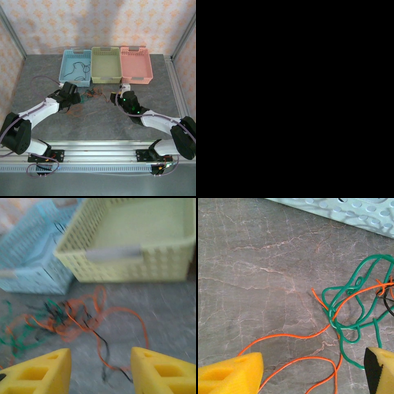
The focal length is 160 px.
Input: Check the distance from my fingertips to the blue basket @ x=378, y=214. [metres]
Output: 0.147m.
